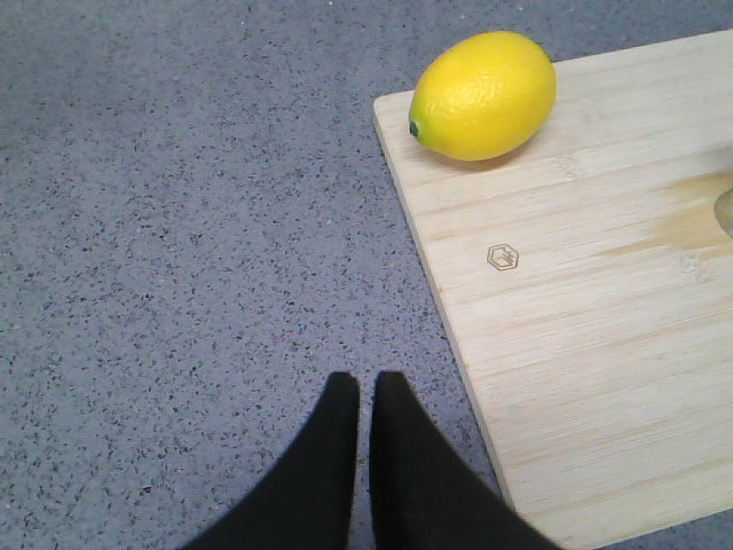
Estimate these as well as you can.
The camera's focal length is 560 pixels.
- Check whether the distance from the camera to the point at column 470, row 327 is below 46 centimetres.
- yes
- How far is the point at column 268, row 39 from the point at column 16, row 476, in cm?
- Best guess: 32.4 centimetres.
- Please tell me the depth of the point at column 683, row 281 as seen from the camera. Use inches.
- I'd say 11.5 inches.
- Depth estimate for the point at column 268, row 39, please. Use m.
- Its depth is about 0.429 metres.
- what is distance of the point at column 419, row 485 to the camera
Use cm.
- About 7.5 centimetres.
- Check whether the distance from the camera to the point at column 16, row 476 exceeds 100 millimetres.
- yes
